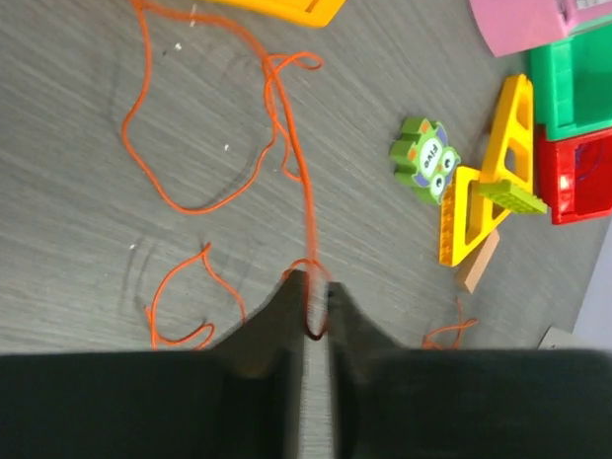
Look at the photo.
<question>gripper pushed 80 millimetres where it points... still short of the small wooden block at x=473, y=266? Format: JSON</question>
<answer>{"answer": true}</answer>
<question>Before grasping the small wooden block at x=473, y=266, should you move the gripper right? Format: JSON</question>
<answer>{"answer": true}</answer>
